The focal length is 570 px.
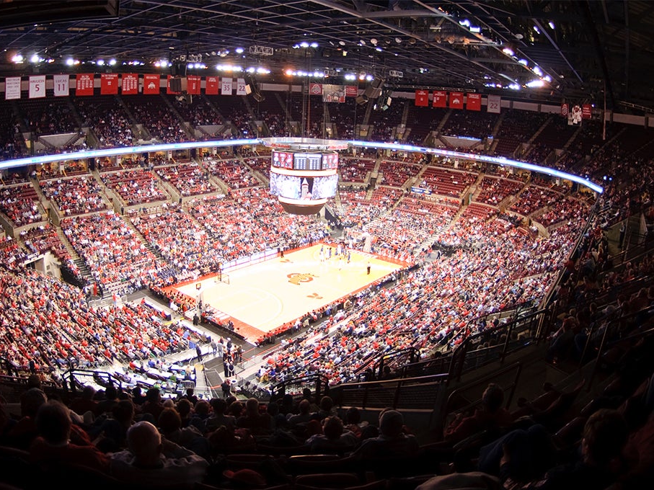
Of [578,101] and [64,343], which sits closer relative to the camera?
[64,343]

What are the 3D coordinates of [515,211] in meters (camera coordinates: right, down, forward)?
(14.58, -2.60, 44.77)

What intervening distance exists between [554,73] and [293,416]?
82.4 ft

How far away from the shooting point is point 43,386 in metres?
12.1

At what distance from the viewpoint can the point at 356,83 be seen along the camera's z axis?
194 feet

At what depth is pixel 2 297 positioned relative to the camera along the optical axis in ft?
80.2

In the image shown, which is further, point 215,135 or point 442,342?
point 215,135

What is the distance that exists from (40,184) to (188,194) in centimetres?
1100

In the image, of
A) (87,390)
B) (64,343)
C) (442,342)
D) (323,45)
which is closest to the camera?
(87,390)

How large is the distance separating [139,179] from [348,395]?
37.4 metres

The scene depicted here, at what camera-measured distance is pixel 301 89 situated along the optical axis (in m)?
61.4

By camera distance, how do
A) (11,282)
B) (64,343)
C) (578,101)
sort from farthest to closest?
(578,101) → (11,282) → (64,343)

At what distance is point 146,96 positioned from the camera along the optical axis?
5177 cm

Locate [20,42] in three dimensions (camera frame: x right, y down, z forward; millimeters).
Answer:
(-14609, -9641, 26995)

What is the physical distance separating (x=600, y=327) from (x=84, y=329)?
21743mm

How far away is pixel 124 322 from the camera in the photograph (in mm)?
27012

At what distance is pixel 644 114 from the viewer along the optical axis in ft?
130

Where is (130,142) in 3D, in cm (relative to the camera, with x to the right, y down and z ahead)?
(-1597, -833, 4613)

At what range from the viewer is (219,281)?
37.5 metres

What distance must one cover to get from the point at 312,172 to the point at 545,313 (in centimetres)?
2502

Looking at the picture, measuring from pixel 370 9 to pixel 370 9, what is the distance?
0.21 feet

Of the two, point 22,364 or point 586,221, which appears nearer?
point 22,364

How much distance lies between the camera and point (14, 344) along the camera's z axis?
20272 mm
